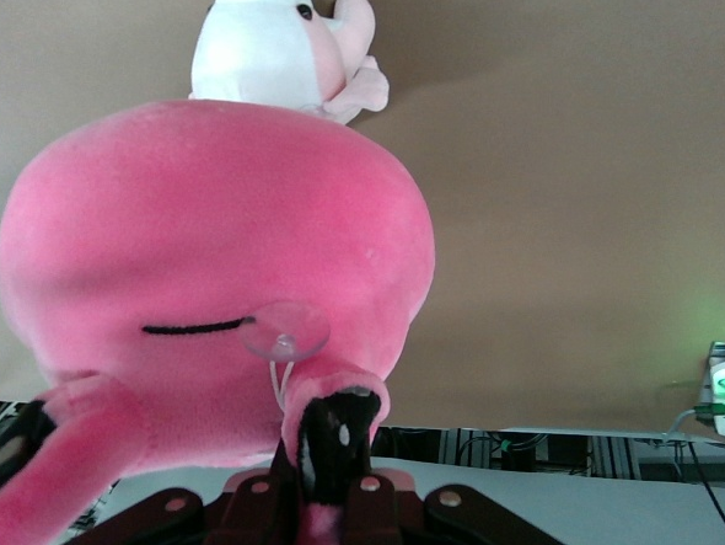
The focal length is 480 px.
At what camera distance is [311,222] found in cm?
15.2

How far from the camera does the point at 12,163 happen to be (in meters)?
0.623

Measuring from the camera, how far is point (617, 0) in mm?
361

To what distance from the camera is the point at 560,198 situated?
48.4 centimetres

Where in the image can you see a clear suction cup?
(284, 332)

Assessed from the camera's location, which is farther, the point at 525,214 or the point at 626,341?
the point at 626,341

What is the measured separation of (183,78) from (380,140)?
0.694 ft

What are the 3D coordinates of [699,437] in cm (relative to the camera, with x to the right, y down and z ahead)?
(47.6, 23.3, 67.0)

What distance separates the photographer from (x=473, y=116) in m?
0.447

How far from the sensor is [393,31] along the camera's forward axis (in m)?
0.411

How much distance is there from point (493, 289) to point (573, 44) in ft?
0.939

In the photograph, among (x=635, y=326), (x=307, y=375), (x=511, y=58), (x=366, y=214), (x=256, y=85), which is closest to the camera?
(x=307, y=375)

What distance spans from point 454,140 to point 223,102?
33.8 cm

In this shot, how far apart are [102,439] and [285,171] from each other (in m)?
0.095

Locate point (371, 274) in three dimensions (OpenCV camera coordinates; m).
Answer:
(0.003, 0.001, 0.158)

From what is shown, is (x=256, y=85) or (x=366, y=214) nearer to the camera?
(x=366, y=214)

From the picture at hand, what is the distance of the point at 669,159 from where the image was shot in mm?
432

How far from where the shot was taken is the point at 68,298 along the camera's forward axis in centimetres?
14.0
